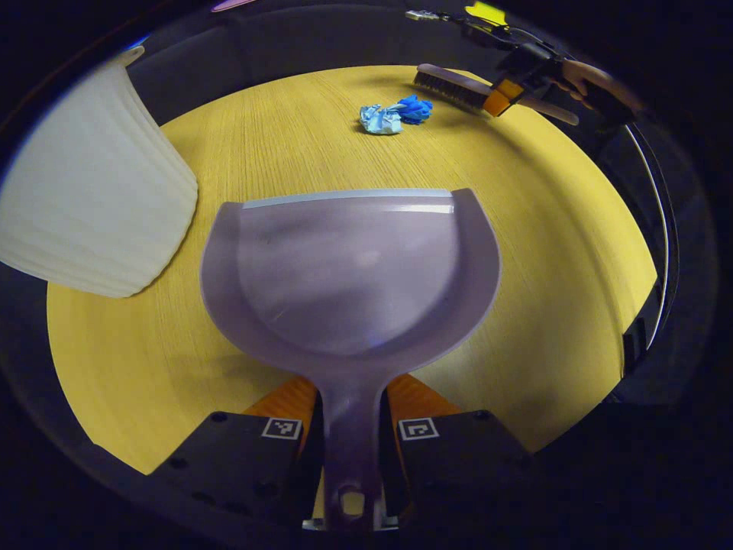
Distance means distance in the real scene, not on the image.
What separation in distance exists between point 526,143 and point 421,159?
0.214m

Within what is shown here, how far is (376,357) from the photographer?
5.54 inches

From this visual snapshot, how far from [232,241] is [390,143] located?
21.0cm

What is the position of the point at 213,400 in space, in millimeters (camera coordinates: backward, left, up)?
(-152, 128, -122)

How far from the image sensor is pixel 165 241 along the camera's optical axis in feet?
0.548

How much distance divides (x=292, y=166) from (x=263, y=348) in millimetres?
207

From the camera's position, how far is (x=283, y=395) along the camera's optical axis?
0.100m

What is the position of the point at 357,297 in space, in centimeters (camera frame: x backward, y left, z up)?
(-16.7, 0.6, -1.8)

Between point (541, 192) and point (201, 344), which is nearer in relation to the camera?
point (201, 344)

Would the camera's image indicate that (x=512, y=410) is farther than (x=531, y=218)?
No

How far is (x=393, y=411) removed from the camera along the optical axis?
0.089m

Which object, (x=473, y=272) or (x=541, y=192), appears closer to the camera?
(x=473, y=272)

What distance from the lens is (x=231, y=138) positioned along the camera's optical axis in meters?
0.249

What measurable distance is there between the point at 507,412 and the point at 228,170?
0.401m

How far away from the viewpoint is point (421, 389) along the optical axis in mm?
107

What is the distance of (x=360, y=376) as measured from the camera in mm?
117

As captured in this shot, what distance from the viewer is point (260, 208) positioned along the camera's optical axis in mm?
175

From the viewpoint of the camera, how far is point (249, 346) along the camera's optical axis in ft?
0.401

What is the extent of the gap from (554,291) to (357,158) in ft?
0.843

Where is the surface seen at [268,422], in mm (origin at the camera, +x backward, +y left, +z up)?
(-70, 36, -63)

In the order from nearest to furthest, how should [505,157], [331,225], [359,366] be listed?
[359,366], [331,225], [505,157]

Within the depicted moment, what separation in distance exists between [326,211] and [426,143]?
176 mm

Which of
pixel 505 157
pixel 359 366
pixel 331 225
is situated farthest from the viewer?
pixel 505 157
